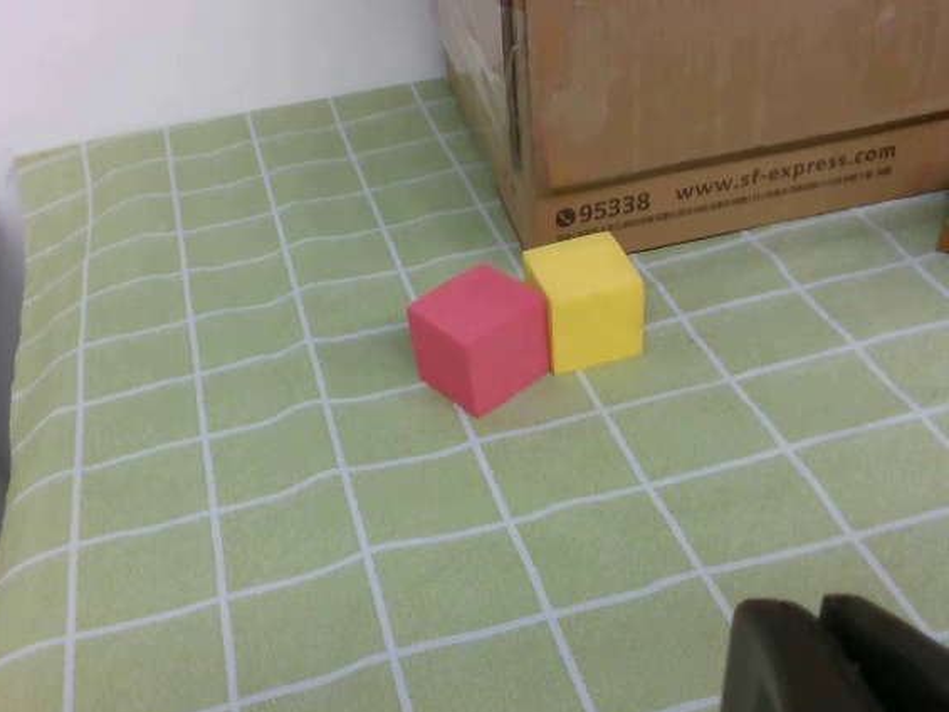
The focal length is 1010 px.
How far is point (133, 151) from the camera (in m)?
0.62
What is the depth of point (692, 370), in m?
0.40
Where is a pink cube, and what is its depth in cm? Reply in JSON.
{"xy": [481, 331], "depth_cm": 37.6}
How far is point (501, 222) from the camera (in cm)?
50.7
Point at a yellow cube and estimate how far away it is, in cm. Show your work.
Location: (588, 281)
Edges: (573, 238), (605, 362)
Apparent size = √((605 − 573)² + (362 − 238)²) = 128 px
True size ≈ 5.1 cm
Distance from the camera = focal length × true size ÷ apparent size = 1010 × 5.1 ÷ 128 = 40.2 cm
